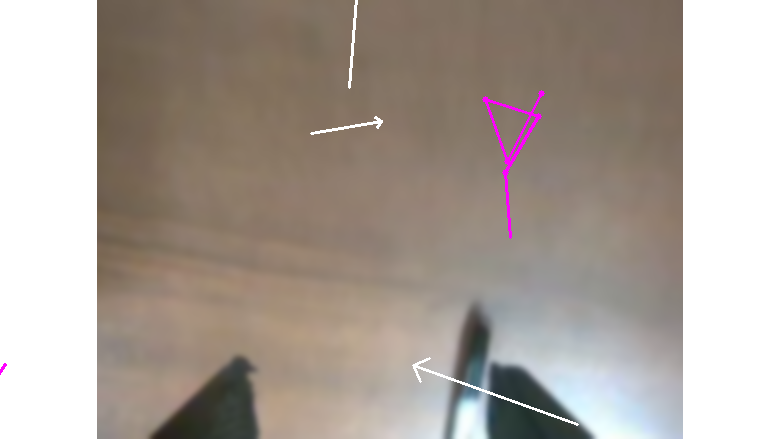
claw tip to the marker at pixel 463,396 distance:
295 mm
